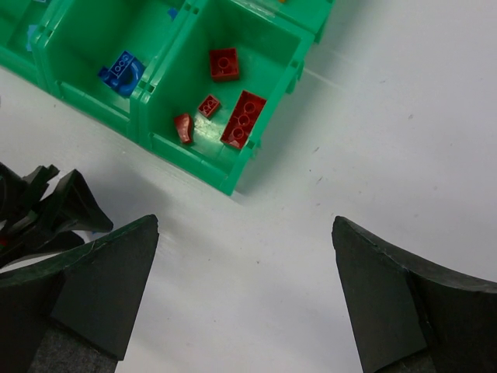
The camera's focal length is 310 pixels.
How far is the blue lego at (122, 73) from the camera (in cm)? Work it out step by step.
Physical size ≈ 4.7 cm
Opposite edges: (111, 88), (135, 58)
Size in the image = √((135 − 111)² + (88 − 58)²) = 38 px
Distance = focal length × physical size ÷ size in the image = 310 × 4.7 ÷ 38 = 38.3 cm
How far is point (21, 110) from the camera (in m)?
0.38
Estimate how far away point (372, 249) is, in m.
0.10
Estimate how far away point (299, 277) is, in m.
0.36
